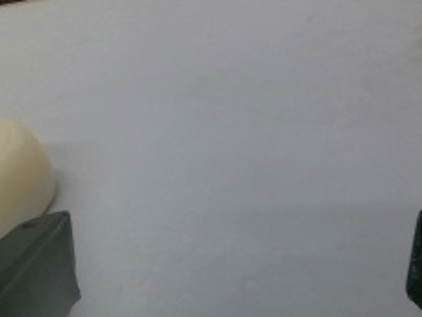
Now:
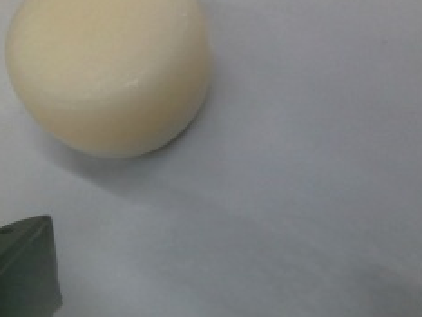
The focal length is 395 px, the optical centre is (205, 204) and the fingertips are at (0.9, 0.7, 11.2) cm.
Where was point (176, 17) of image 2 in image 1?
[12, 133]
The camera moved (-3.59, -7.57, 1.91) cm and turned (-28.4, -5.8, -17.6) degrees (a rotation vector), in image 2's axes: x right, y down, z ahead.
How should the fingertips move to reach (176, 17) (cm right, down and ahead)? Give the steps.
Match in image 1: (12, 133)
Lens distortion: small
Without the rotation = (12, 133) rotated by (28.4, 5.8, 17.6) degrees = (83, -169)
Parallax in y = -169 − 17 = -186 px
Pixels from centre = -169 − 204 = -373 px
Depth = (focal length × move down − pixels from centre × move ahead) ÷ parallax = (395 × (-7.57) − (-373) × 1.91) ÷ (-186) = (-2990.15 − (-712.43)) ÷ (-186) = -2277.72 ÷ (-186) = 12.2 cm
Right of the camera = (x − centre x) × depth ÷ focal length = (176 − 205) × 12.2 ÷ 395 = -0.9 cm
Down from the camera = (y − centre y) × depth ÷ focal length = (17 − 204) × 12.2 ÷ 395 = -5.8 cm
Offset = (right, down, depth) − fingertips = (-0.9, -5.8, 12.2) − (0.9, 0.7, 11.2) = (-1.8, -6.5, 1.0) cm
Between the fingers? no
